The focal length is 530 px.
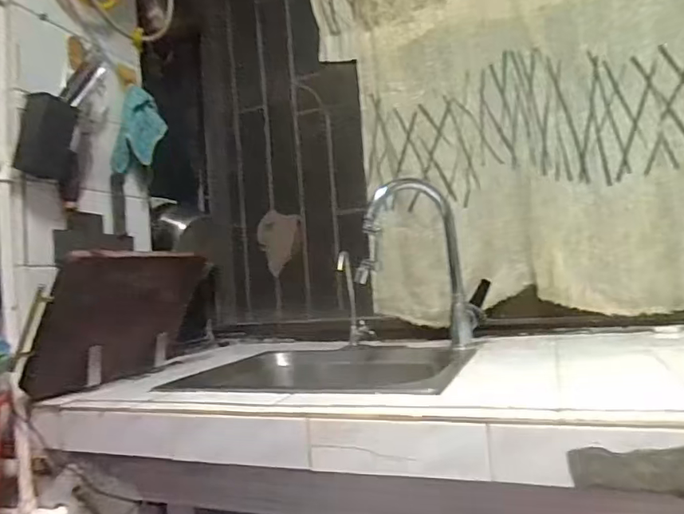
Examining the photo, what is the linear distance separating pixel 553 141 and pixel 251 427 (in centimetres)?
87.9

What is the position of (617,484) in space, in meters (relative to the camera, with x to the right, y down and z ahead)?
(0.280, 0.231, 0.536)

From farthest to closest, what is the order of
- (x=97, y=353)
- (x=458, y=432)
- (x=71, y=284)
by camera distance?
(x=97, y=353)
(x=71, y=284)
(x=458, y=432)

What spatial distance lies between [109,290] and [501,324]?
0.822 metres

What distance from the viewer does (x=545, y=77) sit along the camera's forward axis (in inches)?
45.58

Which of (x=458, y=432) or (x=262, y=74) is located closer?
(x=458, y=432)

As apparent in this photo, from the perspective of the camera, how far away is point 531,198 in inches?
45.82

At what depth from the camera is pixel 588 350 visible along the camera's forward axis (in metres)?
0.947

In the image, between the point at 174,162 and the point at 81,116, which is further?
the point at 174,162

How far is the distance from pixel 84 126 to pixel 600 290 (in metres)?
1.083

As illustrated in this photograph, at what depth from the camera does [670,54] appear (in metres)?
1.084

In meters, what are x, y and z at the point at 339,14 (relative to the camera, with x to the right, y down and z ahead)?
(-0.007, -0.620, 1.350)

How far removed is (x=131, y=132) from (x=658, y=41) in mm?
1105

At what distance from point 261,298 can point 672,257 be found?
1.095 meters

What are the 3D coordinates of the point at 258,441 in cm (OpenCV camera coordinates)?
(-10.9, 24.1, 68.8)

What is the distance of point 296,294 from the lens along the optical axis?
1.529m

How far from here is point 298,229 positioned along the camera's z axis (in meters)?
1.505

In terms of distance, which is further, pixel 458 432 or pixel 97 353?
pixel 97 353

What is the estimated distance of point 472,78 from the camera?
122.0 centimetres

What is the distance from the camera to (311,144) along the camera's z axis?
5.006 feet

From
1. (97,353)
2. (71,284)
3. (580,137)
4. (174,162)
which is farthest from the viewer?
(174,162)

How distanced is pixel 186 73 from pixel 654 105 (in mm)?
1162

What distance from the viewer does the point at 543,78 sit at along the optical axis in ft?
3.801
